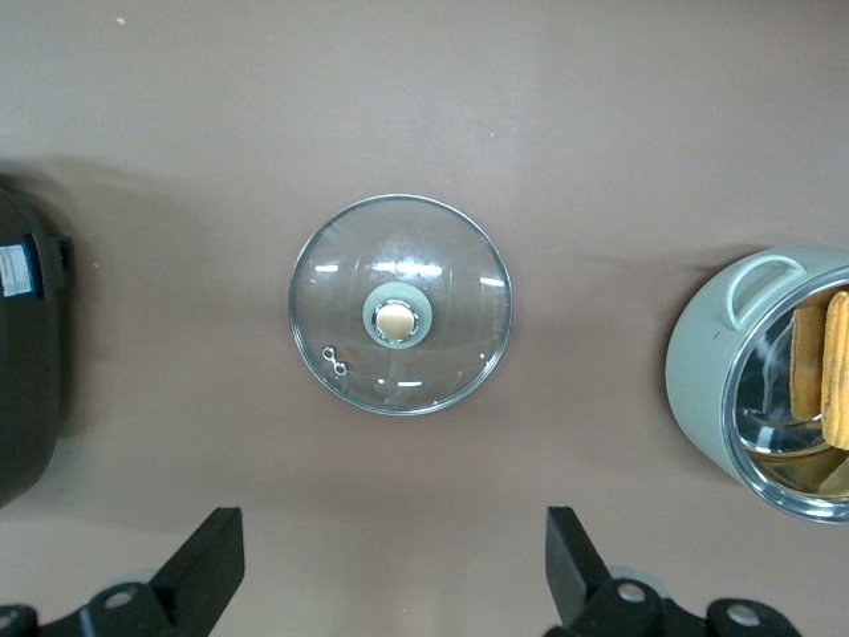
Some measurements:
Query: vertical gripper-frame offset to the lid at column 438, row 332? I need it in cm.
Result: 1.9 cm up
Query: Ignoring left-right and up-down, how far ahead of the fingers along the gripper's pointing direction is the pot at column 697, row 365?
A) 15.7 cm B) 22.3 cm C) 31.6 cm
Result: C)
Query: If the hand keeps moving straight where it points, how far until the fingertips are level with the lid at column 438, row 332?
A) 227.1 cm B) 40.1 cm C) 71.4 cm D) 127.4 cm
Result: B)
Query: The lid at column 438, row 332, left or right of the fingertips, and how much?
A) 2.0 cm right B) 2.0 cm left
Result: A)
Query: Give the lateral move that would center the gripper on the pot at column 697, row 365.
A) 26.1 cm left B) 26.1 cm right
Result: B)
